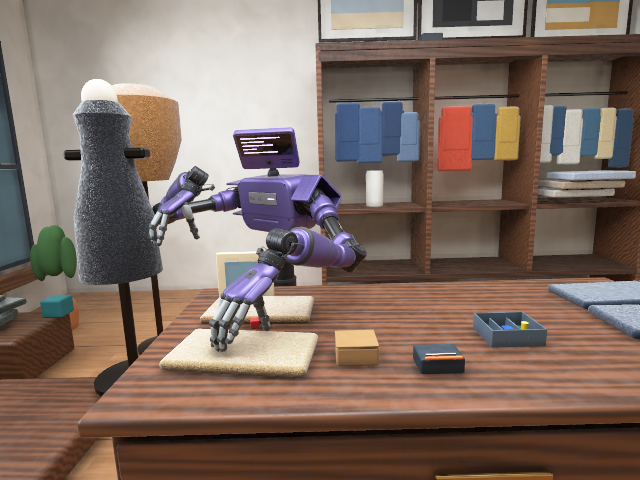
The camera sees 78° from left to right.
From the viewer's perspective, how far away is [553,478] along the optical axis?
40.57 inches

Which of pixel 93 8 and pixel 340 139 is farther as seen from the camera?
pixel 93 8

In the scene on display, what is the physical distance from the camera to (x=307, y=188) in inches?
80.64

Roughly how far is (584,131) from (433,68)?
1631 millimetres

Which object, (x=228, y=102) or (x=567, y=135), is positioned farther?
(x=228, y=102)

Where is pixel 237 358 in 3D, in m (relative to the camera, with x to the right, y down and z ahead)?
(-0.251, 0.361, 1.198)

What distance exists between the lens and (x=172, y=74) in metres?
4.299

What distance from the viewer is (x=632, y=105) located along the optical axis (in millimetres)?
3893

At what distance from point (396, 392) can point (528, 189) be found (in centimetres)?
343.9

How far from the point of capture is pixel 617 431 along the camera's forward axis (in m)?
1.010

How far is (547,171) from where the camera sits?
4351 mm

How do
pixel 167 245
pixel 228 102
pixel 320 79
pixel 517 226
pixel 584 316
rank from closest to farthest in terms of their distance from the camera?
pixel 584 316, pixel 320 79, pixel 517 226, pixel 228 102, pixel 167 245

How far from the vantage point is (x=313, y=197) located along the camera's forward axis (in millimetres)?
2057

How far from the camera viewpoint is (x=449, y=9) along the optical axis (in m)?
4.012

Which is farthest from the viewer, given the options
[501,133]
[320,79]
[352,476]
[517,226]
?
[517,226]

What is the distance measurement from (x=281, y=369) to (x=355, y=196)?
3.404 m

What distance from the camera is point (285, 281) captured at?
95.41 inches

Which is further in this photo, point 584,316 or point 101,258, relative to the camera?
point 101,258

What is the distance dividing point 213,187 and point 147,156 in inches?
20.33

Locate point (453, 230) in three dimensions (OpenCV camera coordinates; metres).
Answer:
(1.517, -0.108, 4.470)

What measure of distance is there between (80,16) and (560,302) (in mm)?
5107

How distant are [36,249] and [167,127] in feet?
6.101

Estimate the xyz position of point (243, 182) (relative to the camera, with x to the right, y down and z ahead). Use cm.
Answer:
(-46.7, -35.1, 240.0)
